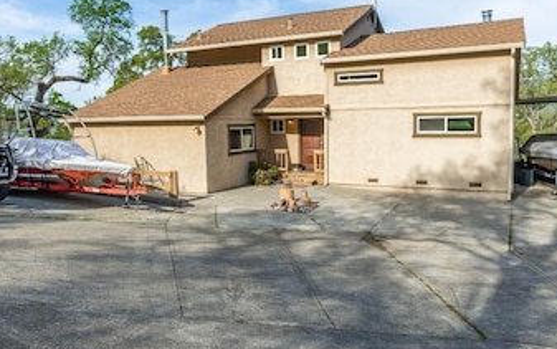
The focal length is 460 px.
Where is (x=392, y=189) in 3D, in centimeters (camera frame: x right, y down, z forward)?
(383, 43, 1572)

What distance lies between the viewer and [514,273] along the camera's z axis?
7619mm

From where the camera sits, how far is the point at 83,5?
2878cm

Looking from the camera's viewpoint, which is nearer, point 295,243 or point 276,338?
point 276,338

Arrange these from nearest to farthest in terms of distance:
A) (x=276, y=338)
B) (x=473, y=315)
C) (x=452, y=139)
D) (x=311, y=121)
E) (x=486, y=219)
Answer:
(x=276, y=338) < (x=473, y=315) < (x=486, y=219) < (x=452, y=139) < (x=311, y=121)

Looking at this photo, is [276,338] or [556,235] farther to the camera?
[556,235]

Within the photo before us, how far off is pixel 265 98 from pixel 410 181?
6639 millimetres

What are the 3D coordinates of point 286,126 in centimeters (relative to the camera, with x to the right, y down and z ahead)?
(31, -199, 1833)

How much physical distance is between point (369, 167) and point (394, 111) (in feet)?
6.92

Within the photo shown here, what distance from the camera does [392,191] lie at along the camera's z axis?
1560 centimetres

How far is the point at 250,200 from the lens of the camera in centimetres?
1362

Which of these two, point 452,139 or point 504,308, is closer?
point 504,308

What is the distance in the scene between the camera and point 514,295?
6.66 metres

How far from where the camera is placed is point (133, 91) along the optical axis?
18737 millimetres

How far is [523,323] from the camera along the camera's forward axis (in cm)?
572

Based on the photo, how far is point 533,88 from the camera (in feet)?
122

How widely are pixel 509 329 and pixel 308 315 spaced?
90.1 inches

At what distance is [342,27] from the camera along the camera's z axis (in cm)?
1741

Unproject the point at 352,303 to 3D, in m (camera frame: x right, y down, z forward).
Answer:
(0.94, 1.62, 6.10)

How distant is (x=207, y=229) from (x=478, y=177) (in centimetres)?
933

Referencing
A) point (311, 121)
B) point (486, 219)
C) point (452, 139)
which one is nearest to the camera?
point (486, 219)

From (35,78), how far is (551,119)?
4277 cm

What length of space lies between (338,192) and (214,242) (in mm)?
7089
